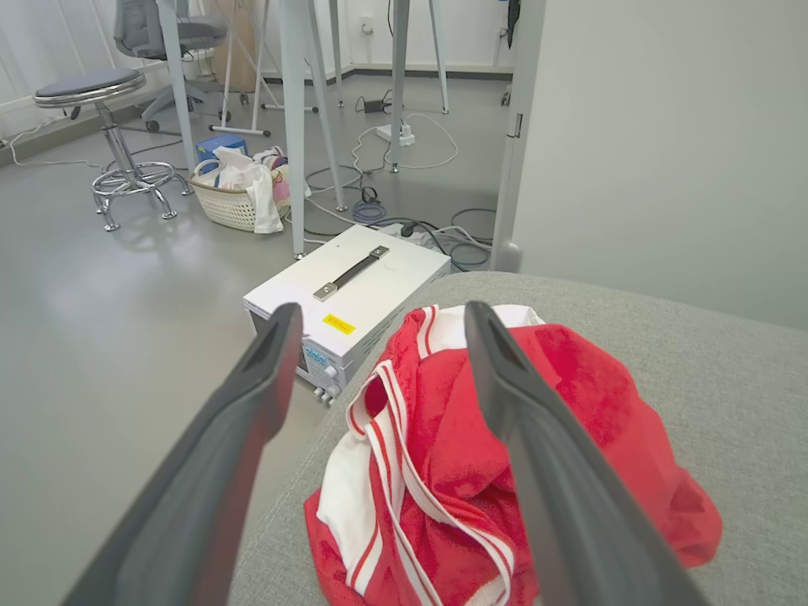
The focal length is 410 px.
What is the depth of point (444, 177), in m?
1.548
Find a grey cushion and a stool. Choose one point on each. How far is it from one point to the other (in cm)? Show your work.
Grey cushion: at (102, 78), depth ≈ 121.0 cm
Stool: at (135, 178), depth ≈ 143.1 cm
Gap in the image plane ≈ 24.3 cm
Depth gap = 143.1 − 121.0 = 22.1 cm
Total distance = √(gap in the image plane² + depth gap²) = √(24.3² + 22.1²) = 32.8 cm
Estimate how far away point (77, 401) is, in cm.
83.3
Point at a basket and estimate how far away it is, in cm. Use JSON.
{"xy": [225, 203], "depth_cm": 126.0}
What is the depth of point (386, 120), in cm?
216.0
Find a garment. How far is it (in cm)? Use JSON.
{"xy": [417, 470], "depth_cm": 21.3}
